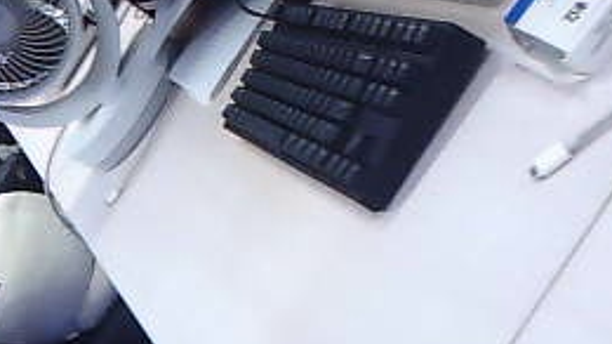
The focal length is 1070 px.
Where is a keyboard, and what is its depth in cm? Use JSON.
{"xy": [347, 90], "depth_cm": 79.9}
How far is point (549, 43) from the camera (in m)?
0.62
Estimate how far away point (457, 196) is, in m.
0.66
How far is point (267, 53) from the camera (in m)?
0.99
